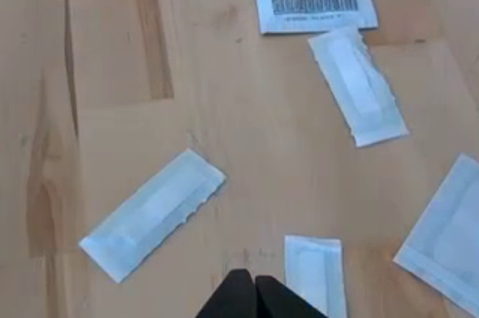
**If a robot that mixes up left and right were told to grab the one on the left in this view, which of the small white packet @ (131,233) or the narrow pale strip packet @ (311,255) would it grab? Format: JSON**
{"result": "the narrow pale strip packet"}

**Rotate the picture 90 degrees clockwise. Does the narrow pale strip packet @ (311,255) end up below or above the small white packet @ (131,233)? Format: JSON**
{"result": "below"}

